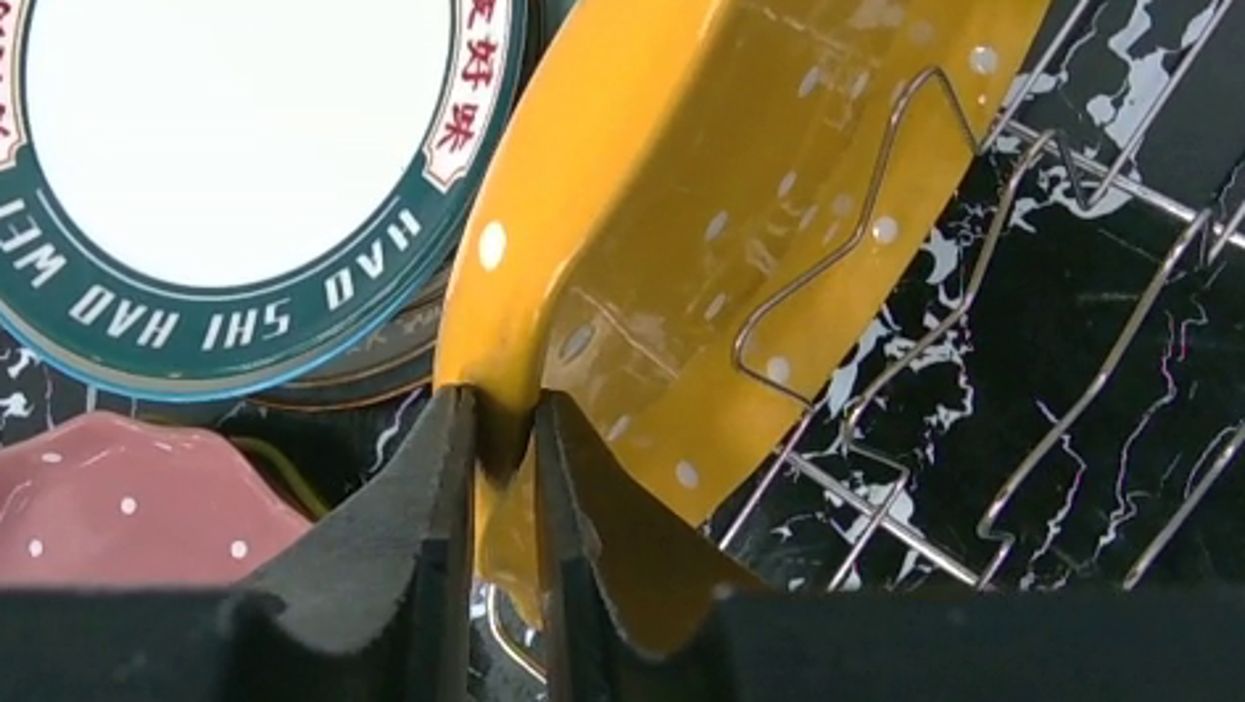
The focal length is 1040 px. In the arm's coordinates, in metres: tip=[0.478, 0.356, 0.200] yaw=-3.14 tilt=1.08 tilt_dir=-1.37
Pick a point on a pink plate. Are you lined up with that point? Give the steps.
Pink plate: at (112, 500)
Where the gripper would land if it went straight down: (504, 407)
Offset right in the image ~ -0.208 m
Offset up in the image ~ -0.022 m
Image right, in the arm's axes = (cos(yaw), sin(yaw)) = (cos(-3.14), sin(-3.14)) = (-1.000, -0.002)
Image up, in the arm's axes = (-sin(yaw), cos(yaw)) = (0.002, -1.000)
Move = offset right * image right + offset up * image up = -0.208 * (-1.000, -0.002) + (-0.022) * (0.002, -1.000) = (0.208, 0.022) m
Target = tip + move = (0.478, 0.356) + (0.208, 0.022) = (0.686, 0.378) m
Distance to move = sqrt(0.208**2 + 0.022**2) = 0.209 m
Lined up (within 0.02 m)? 0.209 >= 0.02, so no
